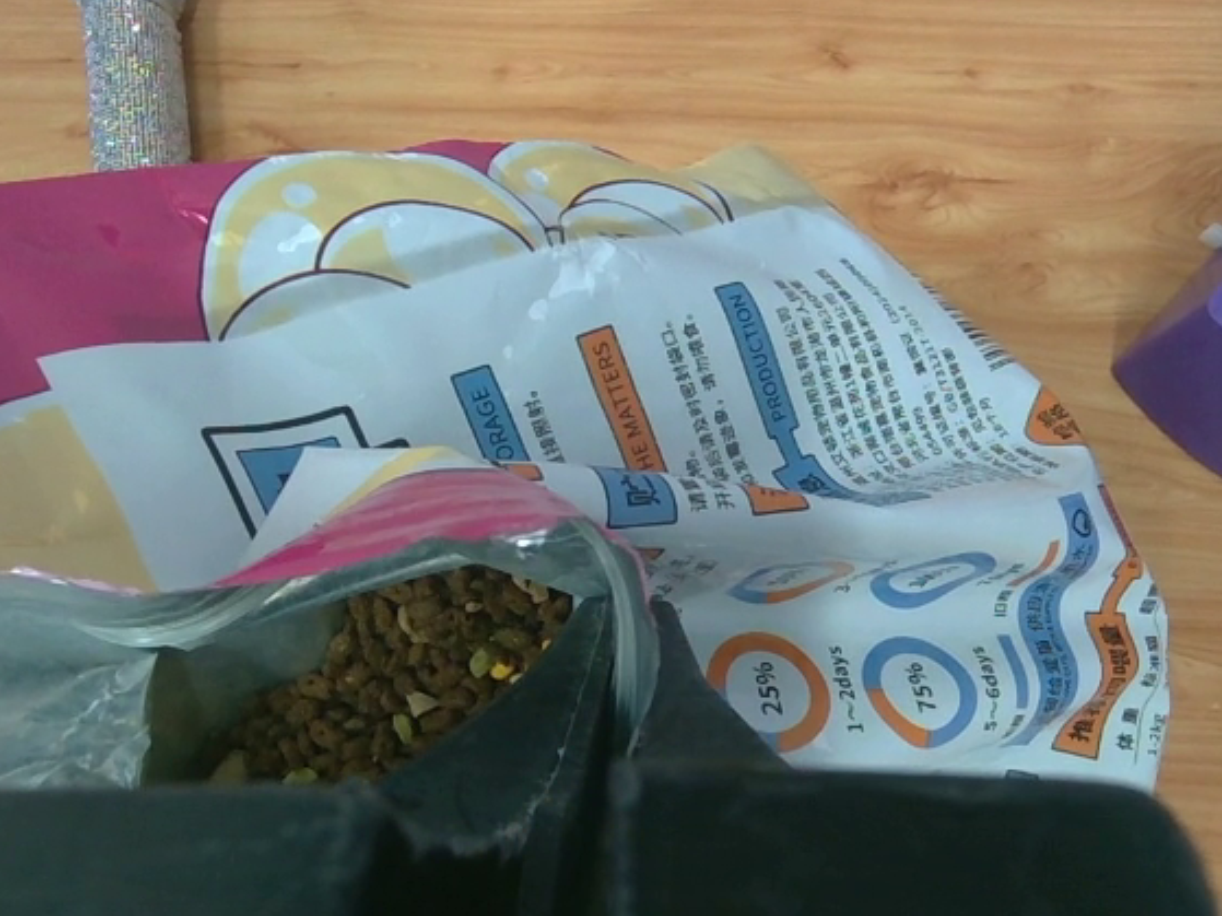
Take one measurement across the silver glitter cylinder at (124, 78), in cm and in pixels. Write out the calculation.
True size ≈ 3.9 cm
Opposite edges: (87, 79), (181, 78)
Size in pixels = √((181 - 87)² + (79 - 78)²) = 94 px
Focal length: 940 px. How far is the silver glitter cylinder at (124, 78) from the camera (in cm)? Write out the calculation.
Depth = focal length × true size / size in pixels = 940 × 3.9 / 94 = 39.0 cm
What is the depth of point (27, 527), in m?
0.158
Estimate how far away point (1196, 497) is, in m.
0.351
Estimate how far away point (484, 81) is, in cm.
42.7
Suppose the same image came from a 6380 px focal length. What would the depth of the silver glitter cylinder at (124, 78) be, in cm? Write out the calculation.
Depth = focal length × true size / size in pixels = 6380 × 3.9 / 94 = 264.7 cm
